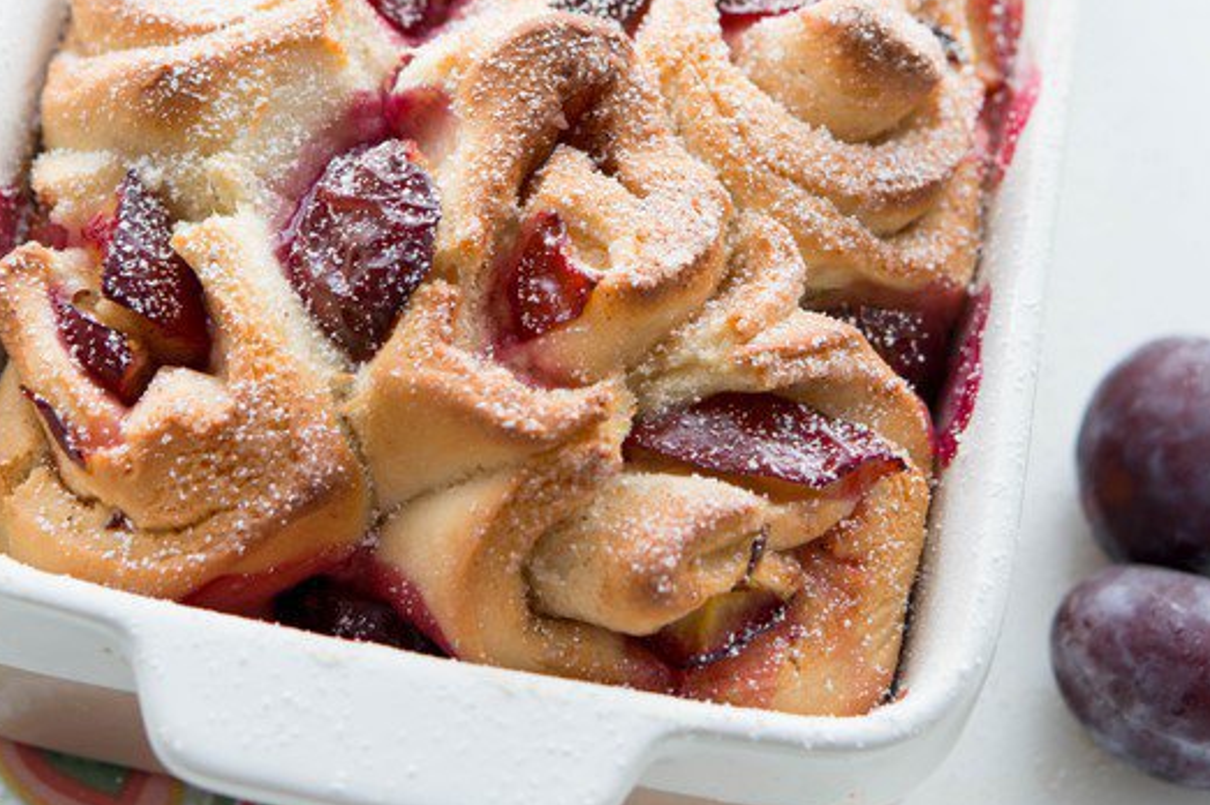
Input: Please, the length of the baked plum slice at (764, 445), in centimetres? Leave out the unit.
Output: 4.5
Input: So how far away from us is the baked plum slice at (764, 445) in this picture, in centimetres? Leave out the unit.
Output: 56.8
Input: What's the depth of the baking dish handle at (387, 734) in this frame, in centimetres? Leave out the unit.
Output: 51.7
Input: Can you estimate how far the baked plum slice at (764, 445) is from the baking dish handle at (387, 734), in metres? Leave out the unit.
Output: 0.088
